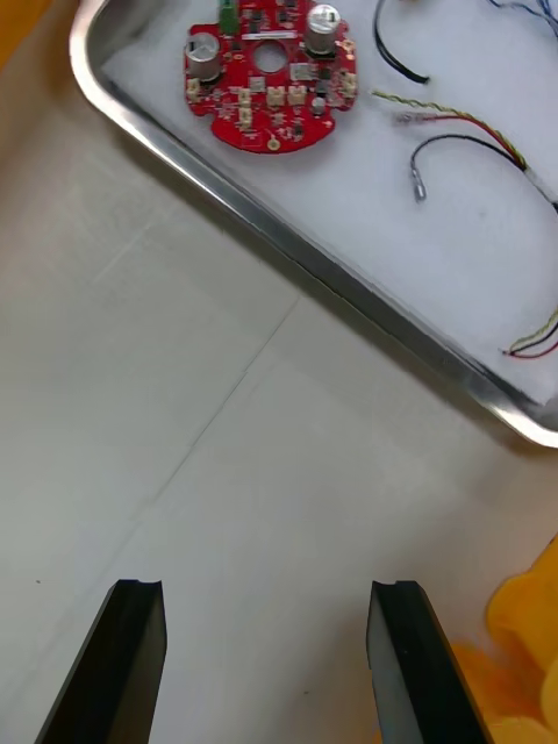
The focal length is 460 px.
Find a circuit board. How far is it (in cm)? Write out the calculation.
Location: (319, 71)
Edges: (185, 76), (356, 76)
Apparent span = 356 - 185 = 171 px
Physical span ≈ 9.3 cm
Depth = focal length * physical span / apparent span = 460 * 9.3 / 171 = 25.0 cm
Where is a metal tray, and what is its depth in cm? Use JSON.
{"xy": [95, 31], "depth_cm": 24.9}
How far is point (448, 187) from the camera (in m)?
0.261
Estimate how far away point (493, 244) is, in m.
0.264
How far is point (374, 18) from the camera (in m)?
0.254
